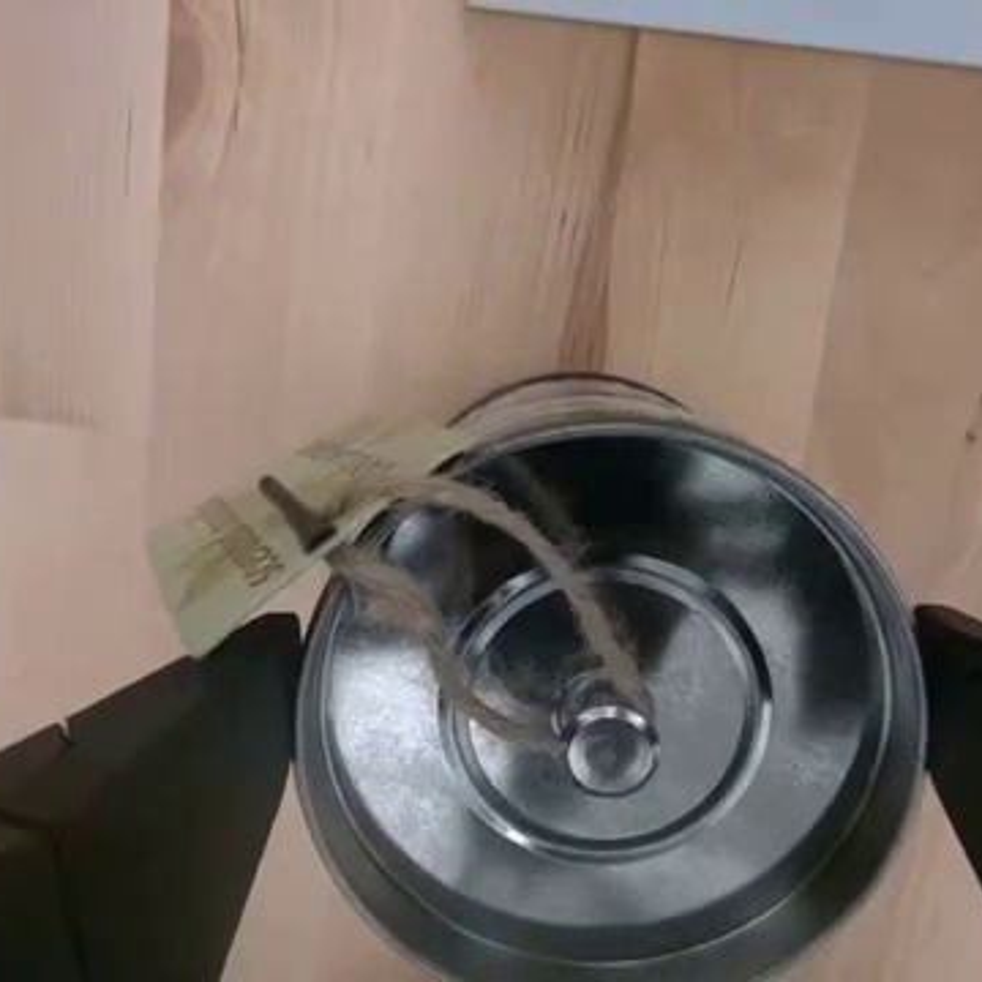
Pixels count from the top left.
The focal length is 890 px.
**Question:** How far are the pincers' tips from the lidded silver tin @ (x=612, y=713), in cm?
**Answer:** 1.0 cm

